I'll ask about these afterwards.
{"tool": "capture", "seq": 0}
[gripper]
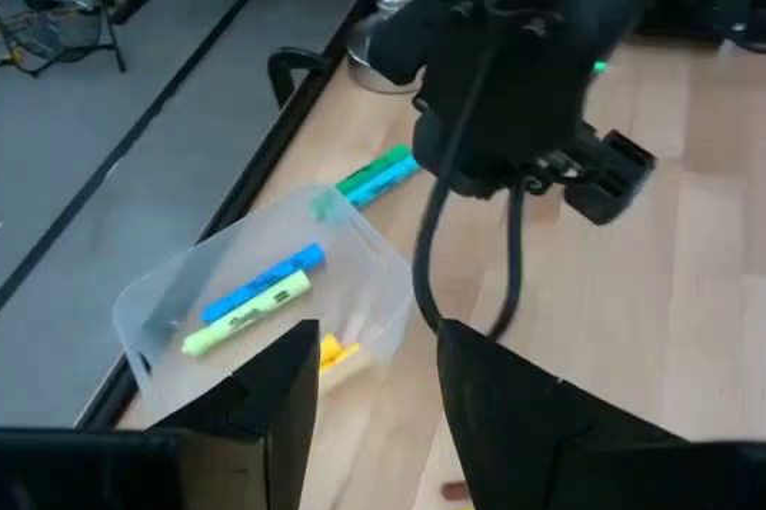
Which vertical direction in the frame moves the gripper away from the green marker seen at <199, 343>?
Up.
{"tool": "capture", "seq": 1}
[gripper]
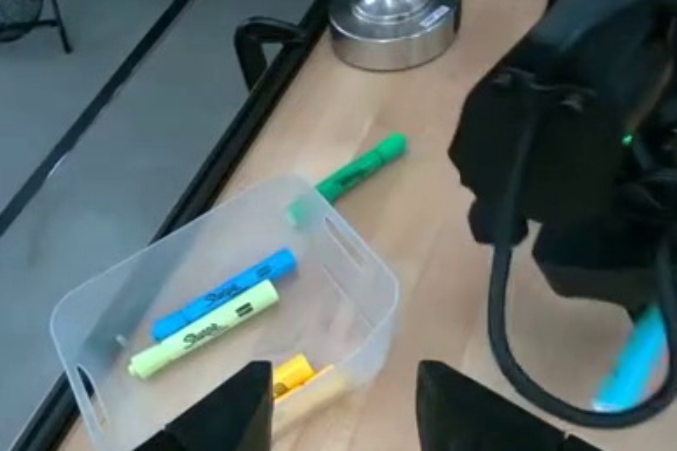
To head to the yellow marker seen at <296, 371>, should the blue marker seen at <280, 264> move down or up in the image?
Down.
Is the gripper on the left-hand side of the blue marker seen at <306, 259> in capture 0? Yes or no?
No.
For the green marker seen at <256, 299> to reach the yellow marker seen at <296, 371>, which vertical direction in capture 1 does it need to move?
Down.
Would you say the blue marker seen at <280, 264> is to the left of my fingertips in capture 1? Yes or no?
Yes.
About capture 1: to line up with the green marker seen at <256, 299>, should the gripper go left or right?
Left.
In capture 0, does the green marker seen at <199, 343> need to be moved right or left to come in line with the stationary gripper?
Right.
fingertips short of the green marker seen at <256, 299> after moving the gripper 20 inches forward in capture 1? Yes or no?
No.
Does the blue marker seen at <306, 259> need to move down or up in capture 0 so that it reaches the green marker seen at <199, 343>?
Down.
